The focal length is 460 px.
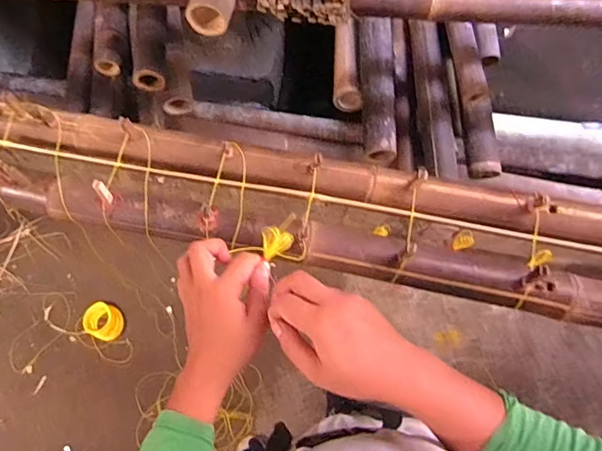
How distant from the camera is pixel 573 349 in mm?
1582

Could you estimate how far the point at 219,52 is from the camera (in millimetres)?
1893

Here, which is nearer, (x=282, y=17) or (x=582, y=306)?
(x=582, y=306)

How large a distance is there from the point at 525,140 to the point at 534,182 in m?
0.160

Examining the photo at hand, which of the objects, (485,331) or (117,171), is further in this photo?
(485,331)

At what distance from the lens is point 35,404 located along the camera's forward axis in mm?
1386

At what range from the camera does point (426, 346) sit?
160.5cm

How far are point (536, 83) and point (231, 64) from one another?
1.121 meters

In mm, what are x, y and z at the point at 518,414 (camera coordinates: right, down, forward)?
(188, 164, 418)

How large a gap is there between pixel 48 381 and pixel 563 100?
6.195ft

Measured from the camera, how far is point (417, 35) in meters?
1.320

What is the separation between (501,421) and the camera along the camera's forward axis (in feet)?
1.352

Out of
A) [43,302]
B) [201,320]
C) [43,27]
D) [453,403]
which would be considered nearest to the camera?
[453,403]

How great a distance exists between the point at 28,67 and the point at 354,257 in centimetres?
215.9

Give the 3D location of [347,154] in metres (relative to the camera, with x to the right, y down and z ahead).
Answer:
(0.135, -0.212, 1.401)

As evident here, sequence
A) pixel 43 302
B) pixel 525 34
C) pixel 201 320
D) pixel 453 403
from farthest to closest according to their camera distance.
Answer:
1. pixel 43 302
2. pixel 525 34
3. pixel 201 320
4. pixel 453 403

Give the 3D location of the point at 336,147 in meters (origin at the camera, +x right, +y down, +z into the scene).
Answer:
(0.105, -0.234, 1.405)

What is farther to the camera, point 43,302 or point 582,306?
point 43,302

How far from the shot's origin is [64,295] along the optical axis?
1.544 m

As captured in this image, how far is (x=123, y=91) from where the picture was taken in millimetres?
1264

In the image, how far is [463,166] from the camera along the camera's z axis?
133.0 cm

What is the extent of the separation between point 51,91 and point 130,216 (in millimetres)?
1012

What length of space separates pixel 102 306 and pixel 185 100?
763 mm
